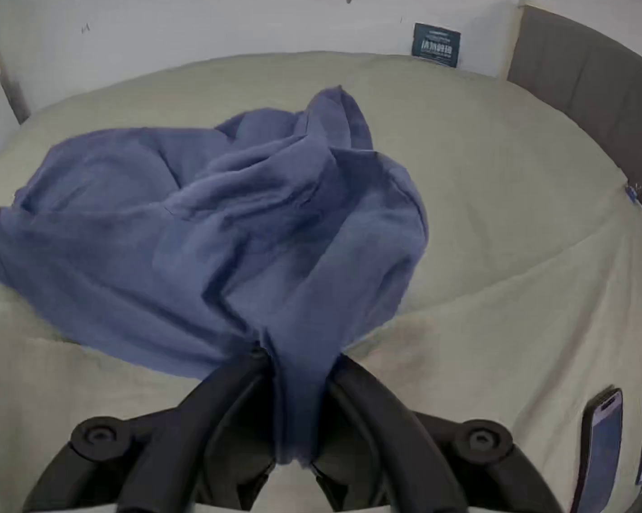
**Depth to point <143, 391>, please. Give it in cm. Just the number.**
13.0

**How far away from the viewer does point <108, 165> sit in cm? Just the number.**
22.4

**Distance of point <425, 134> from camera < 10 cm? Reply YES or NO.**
NO

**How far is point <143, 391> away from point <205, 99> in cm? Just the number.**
44.8

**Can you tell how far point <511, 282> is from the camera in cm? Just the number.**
18.1

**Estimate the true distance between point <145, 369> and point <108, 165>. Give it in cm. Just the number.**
24.8

